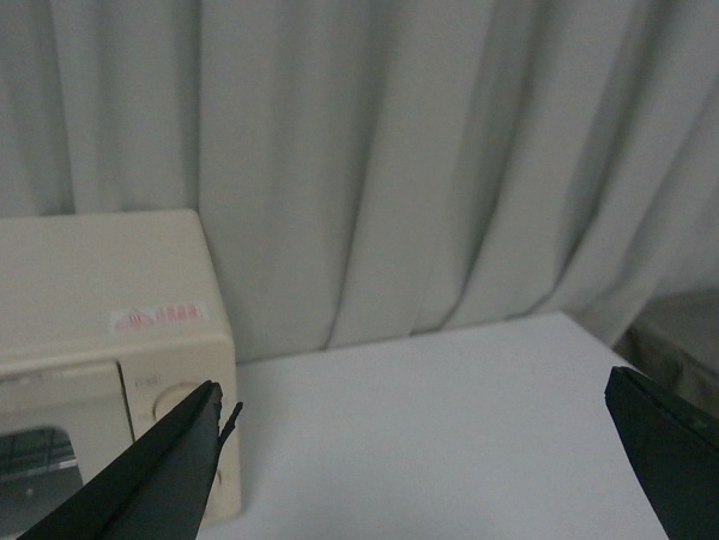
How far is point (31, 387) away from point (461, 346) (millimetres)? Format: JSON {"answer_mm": 496}
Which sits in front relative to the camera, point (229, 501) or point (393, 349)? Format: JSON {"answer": "point (229, 501)"}
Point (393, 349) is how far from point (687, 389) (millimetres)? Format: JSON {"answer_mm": 435}
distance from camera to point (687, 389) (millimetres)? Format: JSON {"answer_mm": 675}
